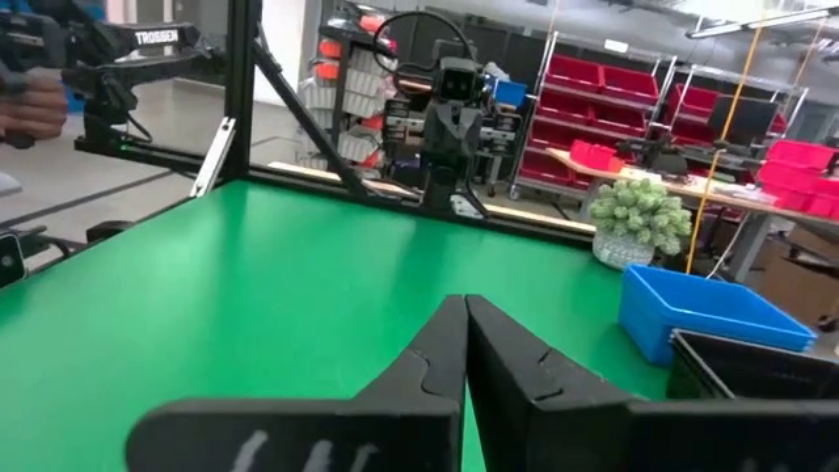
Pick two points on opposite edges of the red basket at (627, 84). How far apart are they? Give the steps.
Real size ~ 52.2 cm
Opposite edges: (603, 79), (658, 91)
Size in the image = sqrt((658 - 603)**2 + (91 - 79)**2) = 56 px
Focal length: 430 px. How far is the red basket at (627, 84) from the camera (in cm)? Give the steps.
Depth = focal length * real size / size in the image = 430 * 52.2 / 56 = 400.8 cm
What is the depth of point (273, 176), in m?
0.757
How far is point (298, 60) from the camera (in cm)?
371.7
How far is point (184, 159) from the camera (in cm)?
74.5
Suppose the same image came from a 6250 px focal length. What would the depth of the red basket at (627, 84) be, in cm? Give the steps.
Depth = focal length * real size / size in the image = 6250 * 52.2 / 56 = 5825.9 cm
